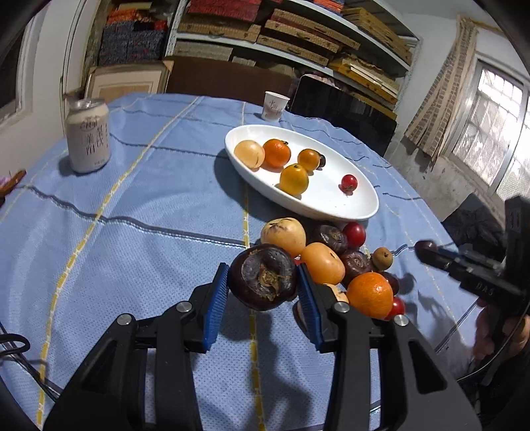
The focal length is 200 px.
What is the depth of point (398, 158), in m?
1.512
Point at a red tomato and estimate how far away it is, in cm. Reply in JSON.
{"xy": [354, 231], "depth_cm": 22.3}
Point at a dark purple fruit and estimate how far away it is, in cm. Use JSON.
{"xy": [330, 235], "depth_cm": 20.7}
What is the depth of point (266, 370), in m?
0.111
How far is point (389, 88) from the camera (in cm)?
123.1
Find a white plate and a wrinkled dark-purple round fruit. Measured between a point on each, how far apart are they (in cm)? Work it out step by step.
White plate: at (323, 201), depth ≈ 28.0 cm
Wrinkled dark-purple round fruit: at (262, 274), depth ≈ 11.1 cm
Offset across the image ≈ 10.3 cm
Depth offset = 28.0 - 11.1 = 16.9 cm
Straight-line distance = √(offset across the image² + depth offset²) = √(10.3² + 16.9²) = 19.8 cm
